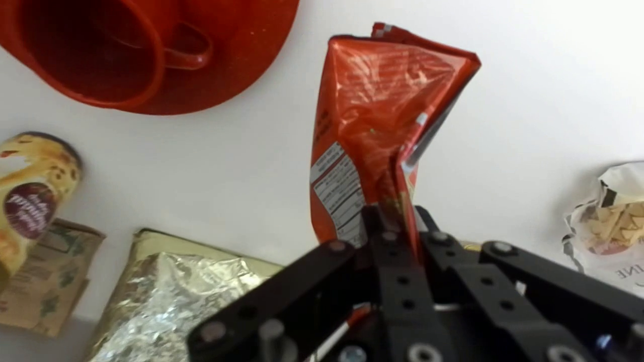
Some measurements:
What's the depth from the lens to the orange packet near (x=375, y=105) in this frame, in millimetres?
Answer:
157 millimetres
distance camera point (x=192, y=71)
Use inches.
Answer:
12.7 inches
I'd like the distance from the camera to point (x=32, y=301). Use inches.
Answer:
17.6 inches
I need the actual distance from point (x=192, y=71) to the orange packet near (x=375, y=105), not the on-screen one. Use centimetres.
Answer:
22.5 centimetres
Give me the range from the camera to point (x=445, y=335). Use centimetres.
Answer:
7.6 centimetres
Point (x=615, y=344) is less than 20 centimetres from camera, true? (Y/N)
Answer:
Y
